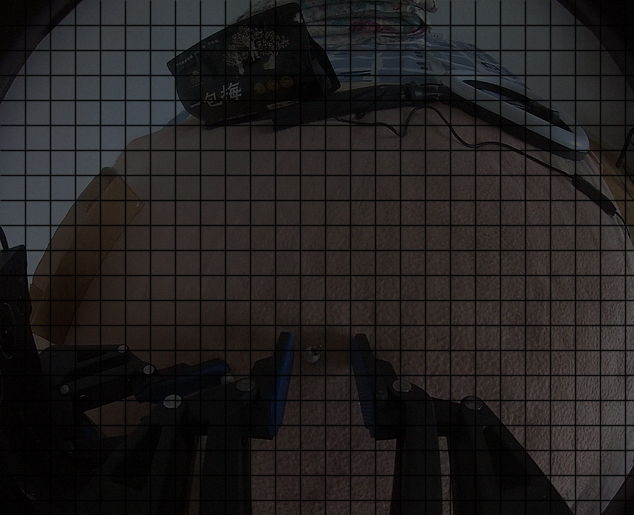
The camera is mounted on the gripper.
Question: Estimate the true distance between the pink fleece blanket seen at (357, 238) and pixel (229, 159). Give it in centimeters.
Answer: 19.4

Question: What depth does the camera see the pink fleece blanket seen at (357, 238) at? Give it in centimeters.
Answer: 15.5

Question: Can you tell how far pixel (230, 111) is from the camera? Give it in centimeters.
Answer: 28.1

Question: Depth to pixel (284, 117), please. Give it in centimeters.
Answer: 23.8

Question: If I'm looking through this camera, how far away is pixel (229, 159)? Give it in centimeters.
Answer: 24.8

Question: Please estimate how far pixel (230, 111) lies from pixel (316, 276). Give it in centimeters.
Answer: 30.3

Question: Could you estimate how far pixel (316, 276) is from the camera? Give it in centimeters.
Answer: 14.8

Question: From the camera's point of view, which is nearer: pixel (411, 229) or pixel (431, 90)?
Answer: pixel (411, 229)

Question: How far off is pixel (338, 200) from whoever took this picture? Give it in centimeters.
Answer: 17.6

